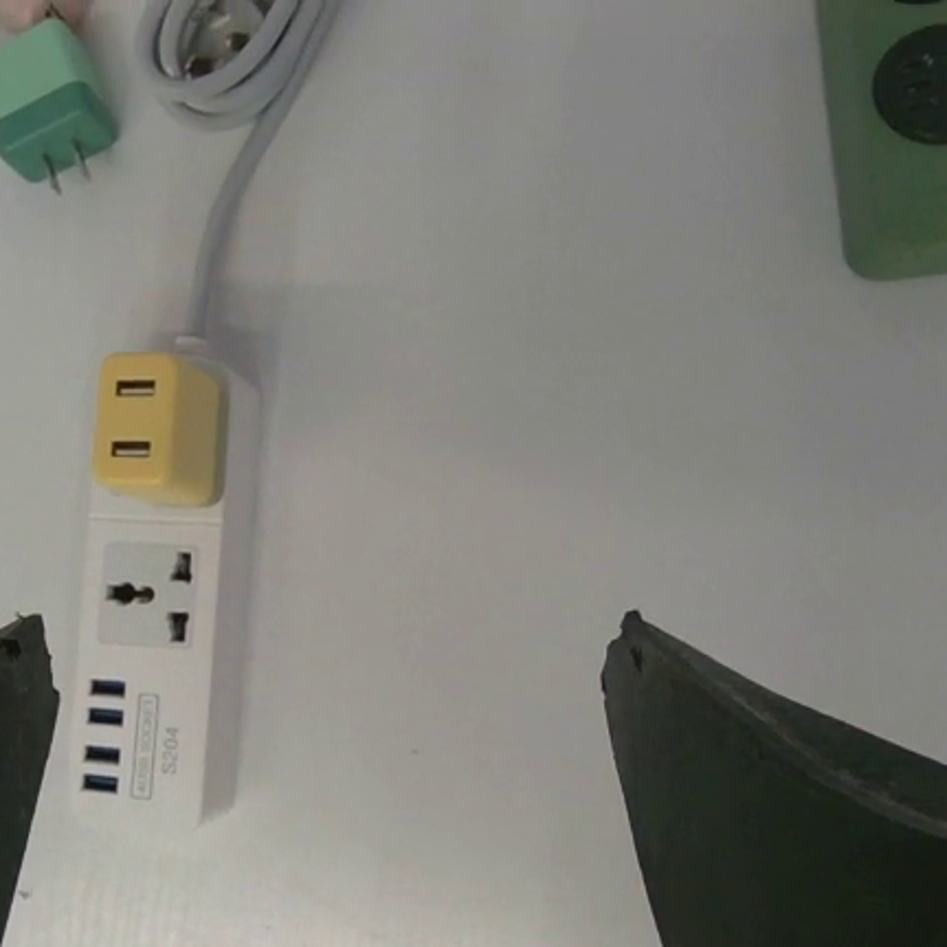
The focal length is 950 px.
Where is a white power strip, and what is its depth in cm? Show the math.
Location: (154, 697)
Endpoints: (83, 588), (247, 601)
Size in pixels = sqrt((247 - 83)**2 + (601 - 588)**2) = 165 px
True size ~ 5.5 cm
Depth = focal length * true size / size in pixels = 950 * 5.5 / 165 = 31.7 cm
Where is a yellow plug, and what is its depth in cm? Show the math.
Location: (159, 394)
Endpoints: (154, 505), (165, 351)
Size in pixels = sqrt((165 - 154)**2 + (505 - 351)**2) = 154 px
True size ~ 4.5 cm
Depth = focal length * true size / size in pixels = 950 * 4.5 / 154 = 27.8 cm
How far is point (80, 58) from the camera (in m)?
0.35
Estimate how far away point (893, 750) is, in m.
0.10
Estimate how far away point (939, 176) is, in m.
0.28
